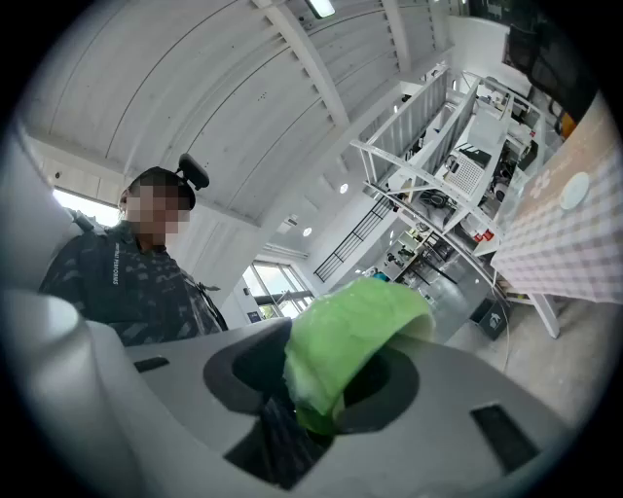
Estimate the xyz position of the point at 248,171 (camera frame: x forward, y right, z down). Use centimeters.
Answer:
(151.4, -74.4, -84.5)

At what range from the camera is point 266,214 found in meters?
1.950

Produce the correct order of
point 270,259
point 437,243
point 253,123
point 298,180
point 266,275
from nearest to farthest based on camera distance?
point 253,123
point 298,180
point 437,243
point 266,275
point 270,259

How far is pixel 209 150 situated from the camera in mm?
1106

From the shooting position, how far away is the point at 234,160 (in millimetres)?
1326

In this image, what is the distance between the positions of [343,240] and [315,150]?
5291mm

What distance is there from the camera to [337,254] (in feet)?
22.431

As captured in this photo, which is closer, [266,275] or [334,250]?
[266,275]

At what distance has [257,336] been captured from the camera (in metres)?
0.070

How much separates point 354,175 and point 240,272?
6249 mm

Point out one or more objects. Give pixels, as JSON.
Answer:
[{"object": "table", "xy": [574, 243]}]

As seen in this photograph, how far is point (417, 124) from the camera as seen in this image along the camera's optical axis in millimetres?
1159

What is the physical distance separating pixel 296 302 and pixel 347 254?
11.524ft

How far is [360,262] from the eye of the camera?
6523 millimetres

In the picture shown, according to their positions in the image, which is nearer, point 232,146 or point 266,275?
point 232,146

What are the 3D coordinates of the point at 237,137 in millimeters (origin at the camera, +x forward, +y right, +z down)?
(1190, -768, -1083)

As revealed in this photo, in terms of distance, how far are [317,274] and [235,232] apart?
5.670m

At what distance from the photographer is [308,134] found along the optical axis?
1.628m
